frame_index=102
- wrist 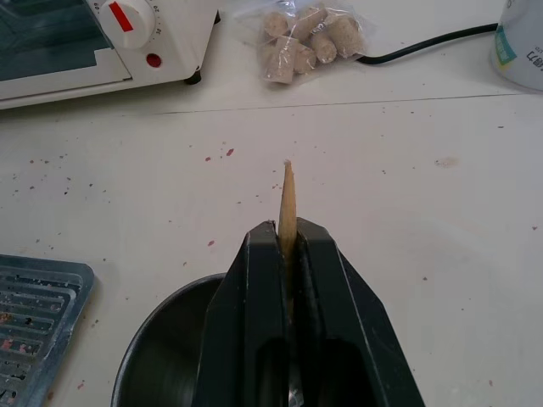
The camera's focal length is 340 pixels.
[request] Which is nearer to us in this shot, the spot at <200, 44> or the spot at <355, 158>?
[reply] the spot at <355, 158>
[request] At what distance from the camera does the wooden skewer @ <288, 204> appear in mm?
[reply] 88 millimetres
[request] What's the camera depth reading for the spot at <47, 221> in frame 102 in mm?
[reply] 279 millimetres
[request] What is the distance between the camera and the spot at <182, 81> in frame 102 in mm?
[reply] 359 millimetres
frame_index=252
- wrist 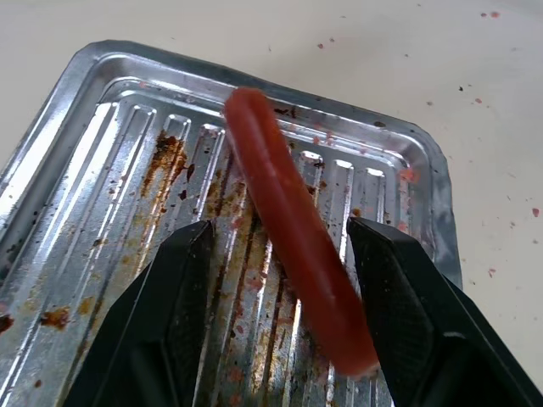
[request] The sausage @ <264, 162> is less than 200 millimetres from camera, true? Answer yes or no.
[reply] yes
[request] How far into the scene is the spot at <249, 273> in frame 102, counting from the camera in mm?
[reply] 68 millimetres
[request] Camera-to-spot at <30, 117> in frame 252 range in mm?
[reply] 113 millimetres
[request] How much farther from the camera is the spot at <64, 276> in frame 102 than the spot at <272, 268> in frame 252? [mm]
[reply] 120 millimetres
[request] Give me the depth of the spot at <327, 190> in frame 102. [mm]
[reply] 230 millimetres
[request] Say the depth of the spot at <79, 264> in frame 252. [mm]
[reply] 93 millimetres
